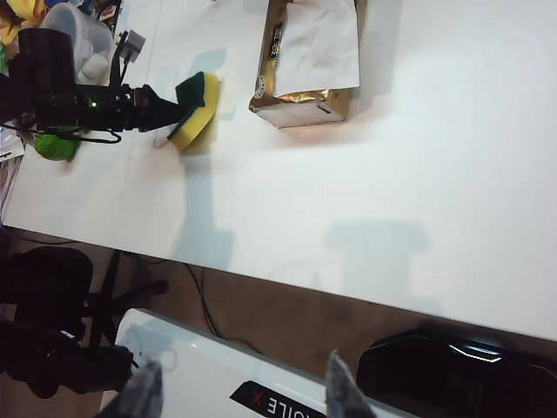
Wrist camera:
[request] Which way to the tissue pack from the tool tip, left or right?
[reply] Right
[request] How far past the fingertips, in the pointing direction, is the tissue pack?
[reply] Approx. 12.6 in
